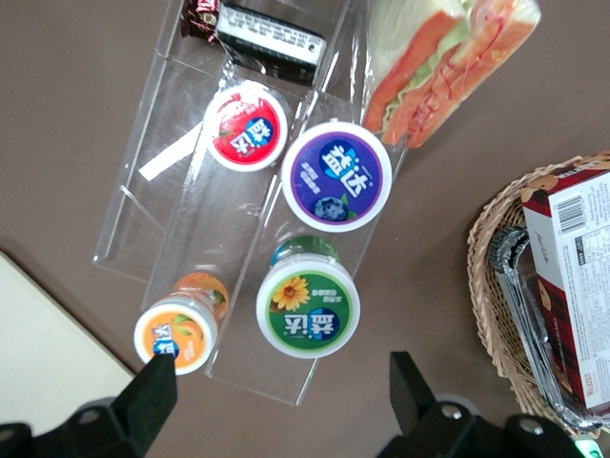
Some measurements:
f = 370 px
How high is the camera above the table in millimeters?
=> ~412 millimeters.
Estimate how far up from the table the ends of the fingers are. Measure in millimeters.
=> ~269 millimeters.
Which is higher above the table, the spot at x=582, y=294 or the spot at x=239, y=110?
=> The spot at x=239, y=110.
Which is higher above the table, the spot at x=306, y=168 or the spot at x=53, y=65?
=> The spot at x=306, y=168.
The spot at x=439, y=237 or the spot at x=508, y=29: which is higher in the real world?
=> The spot at x=508, y=29.
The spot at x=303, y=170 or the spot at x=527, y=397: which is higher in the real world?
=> The spot at x=303, y=170.
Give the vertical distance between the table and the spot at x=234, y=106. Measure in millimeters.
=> ~167 millimeters.
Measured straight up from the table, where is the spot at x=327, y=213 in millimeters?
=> ~231 millimeters.
